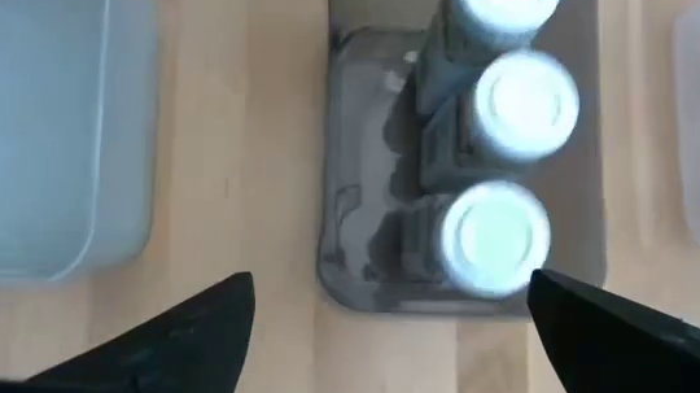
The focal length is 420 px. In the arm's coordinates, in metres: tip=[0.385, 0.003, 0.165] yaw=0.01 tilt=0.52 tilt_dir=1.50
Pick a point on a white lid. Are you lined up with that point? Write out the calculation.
White lid: at (494, 236)
Where the gripper would land: (350, 294)
Error right in the picture ≈ 0.052 m
Error up in the picture ≈ 0.023 m
Picture right, in the arm's axes = (cos(yaw), sin(yaw)) = (cos(0.01), sin(0.01)) = (1.000, 0.010)
Picture up, in the arm's axes = (-sin(yaw), cos(yaw)) = (-0.010, 1.000)
Move = error right · picture right + error up · picture up = 0.052 · (1.000, 0.010) + 0.023 · (-0.010, 1.000) = (0.052, 0.024) m
Goal = tip + move = (0.385, 0.003) + (0.052, 0.024) = (0.437, 0.027) m
Distance to move = √(0.052² + 0.024²) = 0.057 m
Lined up (within 0.02 m)? 0.057 ≥ 0.02, so no
